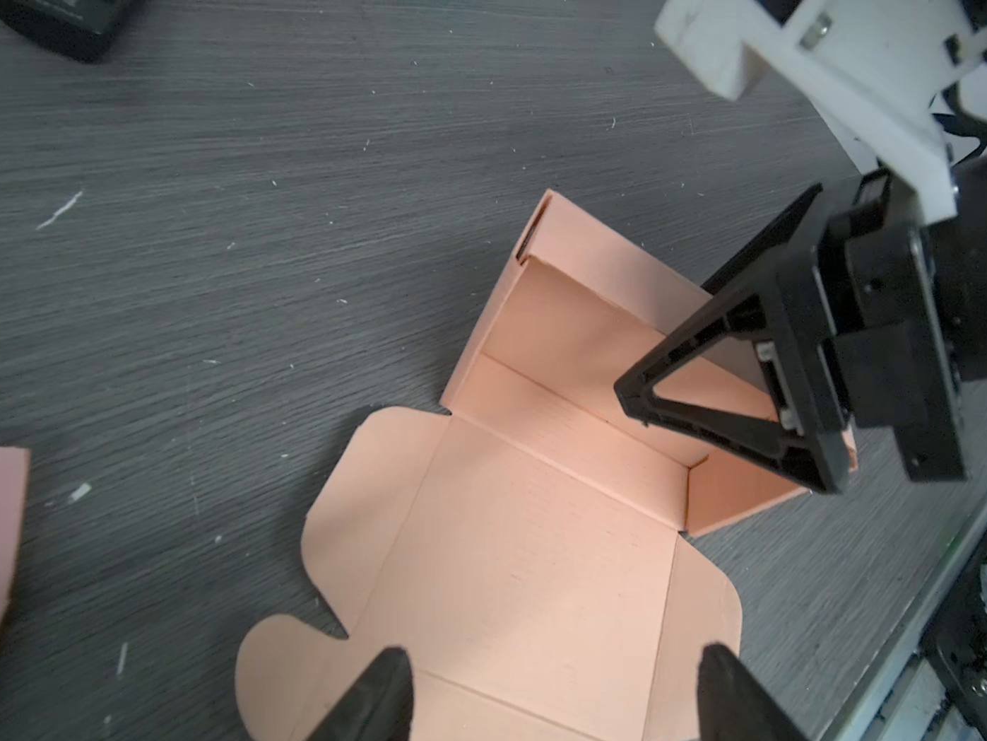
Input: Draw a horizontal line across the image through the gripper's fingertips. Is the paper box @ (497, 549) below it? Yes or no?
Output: No.
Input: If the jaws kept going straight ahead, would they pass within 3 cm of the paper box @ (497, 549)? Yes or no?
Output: No.
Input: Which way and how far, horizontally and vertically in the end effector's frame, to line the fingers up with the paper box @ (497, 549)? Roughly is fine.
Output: Left: 2 cm, down: 7 cm.
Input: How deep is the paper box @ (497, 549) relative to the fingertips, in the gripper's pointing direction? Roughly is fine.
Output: About 11 cm.
